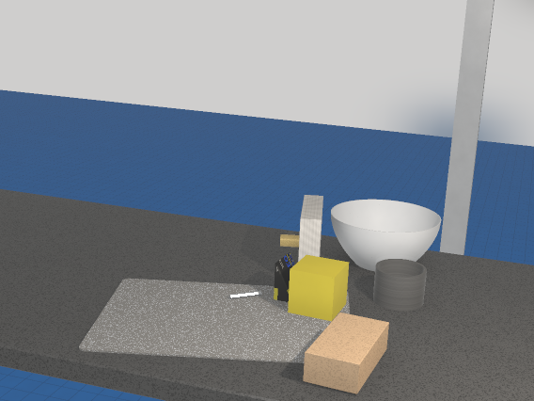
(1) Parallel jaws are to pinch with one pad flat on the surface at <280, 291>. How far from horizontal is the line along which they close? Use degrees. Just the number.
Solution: 1
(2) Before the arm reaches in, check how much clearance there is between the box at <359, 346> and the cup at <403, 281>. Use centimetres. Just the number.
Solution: 11.8
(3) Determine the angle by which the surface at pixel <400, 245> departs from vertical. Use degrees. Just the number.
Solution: 18
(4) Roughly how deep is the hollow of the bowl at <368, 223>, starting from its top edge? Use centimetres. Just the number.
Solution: 7.3
